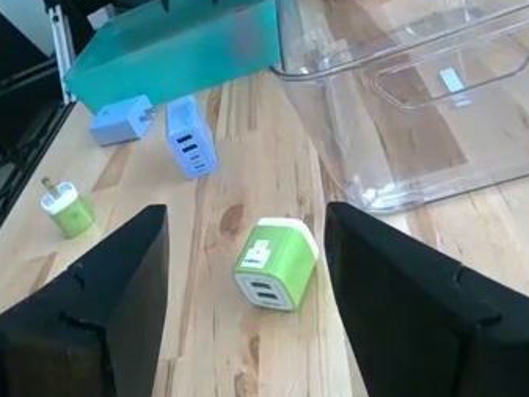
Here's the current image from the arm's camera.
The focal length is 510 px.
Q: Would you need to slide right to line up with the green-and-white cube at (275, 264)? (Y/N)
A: Y
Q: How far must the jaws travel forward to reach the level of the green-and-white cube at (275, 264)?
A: Approximately 5 inches
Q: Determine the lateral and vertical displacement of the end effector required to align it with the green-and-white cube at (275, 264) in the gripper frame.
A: Right 1 inch, then down 4 inches
